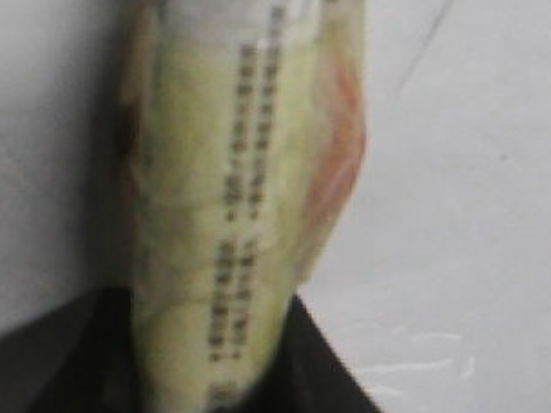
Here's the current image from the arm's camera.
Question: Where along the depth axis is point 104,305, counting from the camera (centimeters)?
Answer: 11 cm

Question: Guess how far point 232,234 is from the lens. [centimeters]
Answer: 9 cm

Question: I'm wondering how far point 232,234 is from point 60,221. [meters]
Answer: 0.03 m

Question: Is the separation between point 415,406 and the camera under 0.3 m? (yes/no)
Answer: yes

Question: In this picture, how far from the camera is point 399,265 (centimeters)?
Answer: 14 cm

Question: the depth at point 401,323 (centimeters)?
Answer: 14 cm

